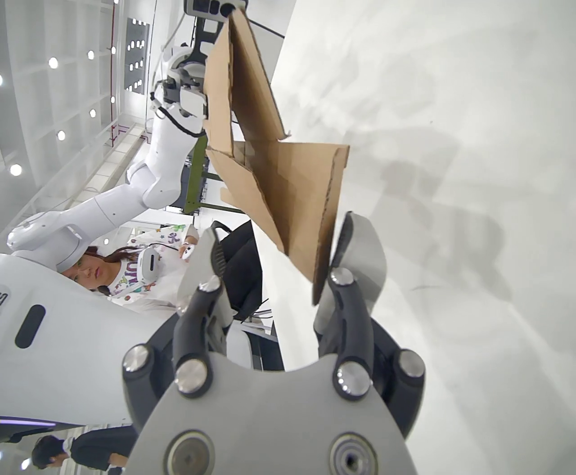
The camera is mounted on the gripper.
1. is the camera less than 8 cm away from the spot at (433, 123)
Answer yes or no.
No
2. At what distance from the camera does the spot at (422, 68) appear, in cm? Number only.
18.5
3. What's the as-the-crow-flies distance from the spot at (203, 39) to the spot at (364, 53), in cm? Number only.
21.2
4. is the spot at (114, 203) behind the spot at (370, 56) depth-wise
Answer yes or no.
Yes
